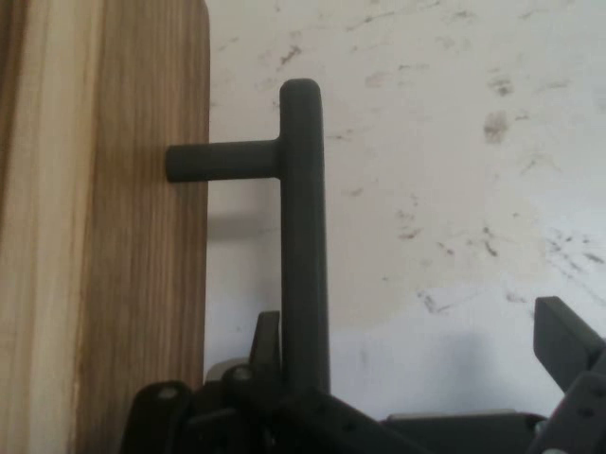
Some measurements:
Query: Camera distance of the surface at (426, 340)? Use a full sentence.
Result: The distance between the lens and the surface at (426, 340) is 24.2 centimetres.
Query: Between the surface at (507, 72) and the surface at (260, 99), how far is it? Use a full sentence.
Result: The real-world distance between the surface at (260, 99) and the surface at (507, 72) is approximately 11.6 centimetres.
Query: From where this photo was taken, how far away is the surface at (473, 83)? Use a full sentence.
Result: Along the camera's viewing axis, the surface at (473, 83) is 26.7 centimetres out.
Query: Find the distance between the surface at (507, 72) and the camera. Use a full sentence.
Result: Seen from the camera, the surface at (507, 72) lies at a depth of 26.6 centimetres.
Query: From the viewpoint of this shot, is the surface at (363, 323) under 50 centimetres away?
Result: Yes.
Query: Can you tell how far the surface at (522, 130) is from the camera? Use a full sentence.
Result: Seen from the camera, the surface at (522, 130) lies at a depth of 25.9 centimetres.
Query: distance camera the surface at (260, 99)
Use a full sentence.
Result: From the lens, the surface at (260, 99) is about 28.0 centimetres away.
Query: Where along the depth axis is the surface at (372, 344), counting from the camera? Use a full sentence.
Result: As far as I can tell, the surface at (372, 344) is 24.5 centimetres from the camera.
